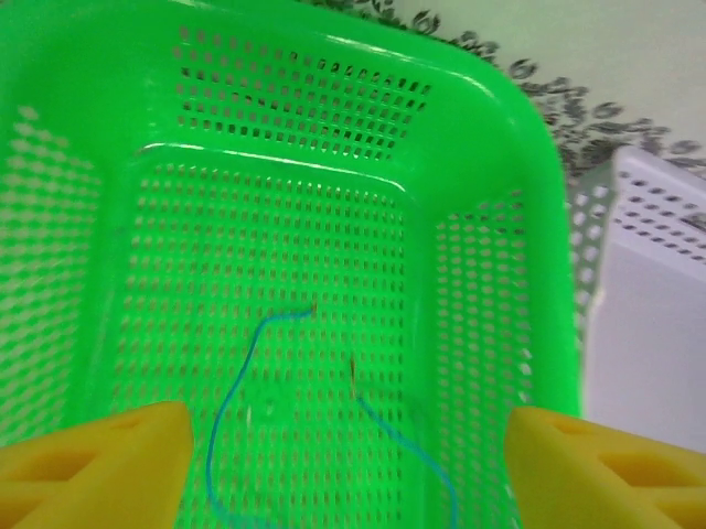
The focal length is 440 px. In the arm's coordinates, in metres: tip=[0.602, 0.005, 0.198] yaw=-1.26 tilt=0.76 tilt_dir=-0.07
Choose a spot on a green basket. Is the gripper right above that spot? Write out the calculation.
Green basket: pixel (496, 144)
Where the gripper would land: (249, 393)
Gap right in the picture ≈ 0.116 m
Gap up in the picture ≈ 0.134 m
Picture right, in the arm's axes = (cos(yaw), sin(yaw)) = (cos(-1.26), sin(-1.26)) = (0.306, -0.952)
Picture up, in the arm's axes = (-sin(yaw), cos(yaw)) = (0.952, 0.306)
Move = gap right × picture right + gap up × picture up = 0.116 × (0.306, -0.952) + 0.134 × (0.952, 0.306) = (0.163, -0.069) m
Target = tip + move = (0.602, 0.005) + (0.163, -0.069) = (0.765, -0.064) m
Distance to move = √(0.163² + (-0.069)²) = 0.177 m
Lined up (within 0.02 m)? 0.177 ≥ 0.02, so no
